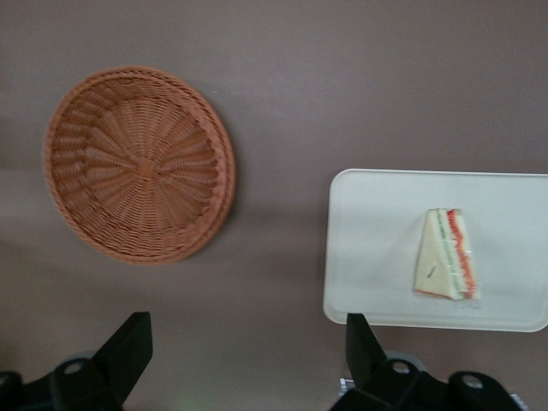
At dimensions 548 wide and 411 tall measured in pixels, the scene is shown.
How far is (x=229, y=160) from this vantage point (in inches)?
18.68

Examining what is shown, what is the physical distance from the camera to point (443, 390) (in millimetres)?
98

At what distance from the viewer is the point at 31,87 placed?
0.530 metres

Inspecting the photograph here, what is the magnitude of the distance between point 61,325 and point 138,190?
318 millimetres

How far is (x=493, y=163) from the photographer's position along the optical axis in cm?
51.1

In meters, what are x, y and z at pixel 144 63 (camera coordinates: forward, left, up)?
(0.511, 0.205, 0.227)

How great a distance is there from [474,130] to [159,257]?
523 millimetres

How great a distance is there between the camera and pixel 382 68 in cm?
49.2

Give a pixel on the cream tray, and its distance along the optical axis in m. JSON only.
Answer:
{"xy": [377, 258], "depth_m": 0.551}

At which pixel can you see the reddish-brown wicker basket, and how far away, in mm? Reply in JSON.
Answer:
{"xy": [136, 163], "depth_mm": 530}

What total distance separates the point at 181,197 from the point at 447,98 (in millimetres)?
438

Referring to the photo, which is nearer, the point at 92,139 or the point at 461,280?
the point at 461,280

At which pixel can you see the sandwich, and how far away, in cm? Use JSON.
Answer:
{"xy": [447, 256], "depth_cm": 48.2}

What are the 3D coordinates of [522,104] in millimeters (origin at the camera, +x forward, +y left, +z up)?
(490, -366, 157)

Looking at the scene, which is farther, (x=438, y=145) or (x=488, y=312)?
(x=488, y=312)

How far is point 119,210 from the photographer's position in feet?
1.800

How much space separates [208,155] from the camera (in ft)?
1.702

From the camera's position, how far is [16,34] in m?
0.515

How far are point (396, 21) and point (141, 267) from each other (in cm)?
56.6

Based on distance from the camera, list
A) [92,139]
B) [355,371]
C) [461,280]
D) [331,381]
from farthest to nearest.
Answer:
[331,381]
[92,139]
[461,280]
[355,371]
